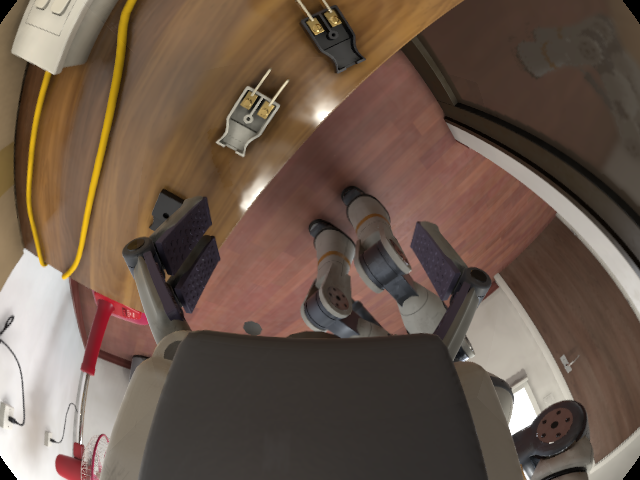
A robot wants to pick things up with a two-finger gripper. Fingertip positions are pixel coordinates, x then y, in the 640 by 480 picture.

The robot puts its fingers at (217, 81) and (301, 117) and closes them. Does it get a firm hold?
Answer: Yes

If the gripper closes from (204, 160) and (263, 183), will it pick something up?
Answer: No

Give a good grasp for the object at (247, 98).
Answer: [[222, 94], [282, 129]]

